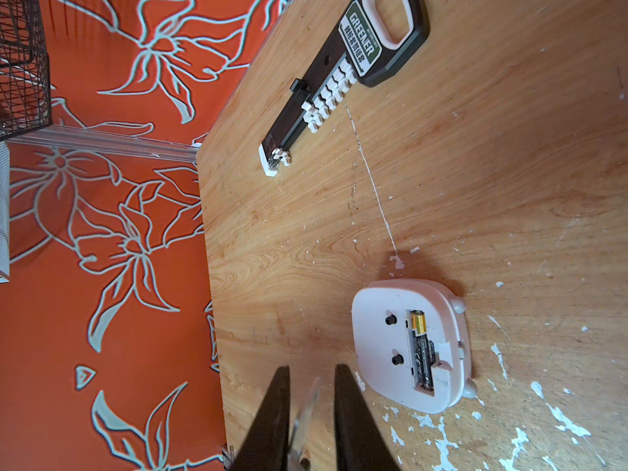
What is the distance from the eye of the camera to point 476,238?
206mm

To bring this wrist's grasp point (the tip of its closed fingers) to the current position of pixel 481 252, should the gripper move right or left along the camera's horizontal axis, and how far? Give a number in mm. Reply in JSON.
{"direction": "right", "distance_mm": 129}

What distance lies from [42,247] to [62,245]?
0.030 meters

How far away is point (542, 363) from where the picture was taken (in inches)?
7.04

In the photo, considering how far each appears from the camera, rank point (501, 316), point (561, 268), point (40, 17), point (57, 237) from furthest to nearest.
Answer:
point (57, 237)
point (40, 17)
point (501, 316)
point (561, 268)

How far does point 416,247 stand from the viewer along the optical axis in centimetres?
24.4

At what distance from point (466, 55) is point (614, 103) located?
0.326 feet

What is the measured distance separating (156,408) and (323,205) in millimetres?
602

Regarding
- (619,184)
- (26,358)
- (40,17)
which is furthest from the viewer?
(26,358)

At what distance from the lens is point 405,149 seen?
24.9 cm

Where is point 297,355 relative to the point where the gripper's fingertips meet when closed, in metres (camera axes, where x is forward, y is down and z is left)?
(0.304, 0.119, 0.026)

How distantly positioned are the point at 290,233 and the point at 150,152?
553 mm

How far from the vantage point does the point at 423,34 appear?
0.725 ft

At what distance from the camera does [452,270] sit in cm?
22.1

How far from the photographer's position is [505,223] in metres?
0.190

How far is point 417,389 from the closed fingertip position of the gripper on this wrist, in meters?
0.153

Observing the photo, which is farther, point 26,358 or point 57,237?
point 57,237

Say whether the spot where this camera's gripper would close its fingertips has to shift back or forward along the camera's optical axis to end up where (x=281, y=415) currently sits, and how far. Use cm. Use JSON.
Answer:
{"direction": "back", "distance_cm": 2.4}

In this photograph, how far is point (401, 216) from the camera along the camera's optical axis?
0.255 metres

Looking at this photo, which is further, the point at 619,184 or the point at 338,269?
the point at 338,269

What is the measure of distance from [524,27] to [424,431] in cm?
31.2

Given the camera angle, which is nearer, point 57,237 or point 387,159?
point 387,159

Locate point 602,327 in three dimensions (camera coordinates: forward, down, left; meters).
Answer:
(0.156, 0.051, -0.170)

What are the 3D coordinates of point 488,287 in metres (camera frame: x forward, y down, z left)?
(0.201, 0.036, -0.133)

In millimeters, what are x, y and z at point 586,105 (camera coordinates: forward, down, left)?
(157, -73, -164)

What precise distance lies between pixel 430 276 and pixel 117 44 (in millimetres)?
592

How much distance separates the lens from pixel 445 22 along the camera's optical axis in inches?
8.50
